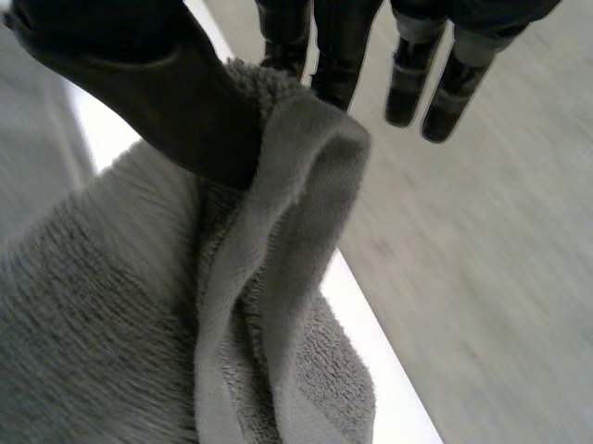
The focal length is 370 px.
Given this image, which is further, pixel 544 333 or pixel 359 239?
pixel 359 239

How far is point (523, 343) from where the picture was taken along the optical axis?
1.674 feet

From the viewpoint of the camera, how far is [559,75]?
0.50 meters

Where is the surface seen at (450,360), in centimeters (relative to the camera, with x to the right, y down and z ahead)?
(24.3, 21.9, 56.0)

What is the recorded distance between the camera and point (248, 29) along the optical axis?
31.50 inches

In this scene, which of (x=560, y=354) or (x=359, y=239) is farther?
(x=359, y=239)

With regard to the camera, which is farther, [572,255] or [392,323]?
[392,323]

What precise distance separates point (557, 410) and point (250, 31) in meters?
0.86

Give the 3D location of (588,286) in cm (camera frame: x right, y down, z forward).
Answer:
(38.7, 8.8, 47.4)

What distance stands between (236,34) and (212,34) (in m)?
0.05

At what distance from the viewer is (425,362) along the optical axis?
0.58m

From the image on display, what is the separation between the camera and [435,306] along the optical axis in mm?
575

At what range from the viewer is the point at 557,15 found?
50.5cm

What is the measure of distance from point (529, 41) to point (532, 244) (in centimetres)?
29.3

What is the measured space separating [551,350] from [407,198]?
0.29m

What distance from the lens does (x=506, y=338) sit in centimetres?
52.1

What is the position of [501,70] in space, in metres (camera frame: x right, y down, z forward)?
(0.310, -0.221, 0.538)

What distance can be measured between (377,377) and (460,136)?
386 millimetres

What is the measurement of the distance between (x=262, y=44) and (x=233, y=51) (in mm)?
81

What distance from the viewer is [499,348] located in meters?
0.53

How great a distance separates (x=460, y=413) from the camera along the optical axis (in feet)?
1.80
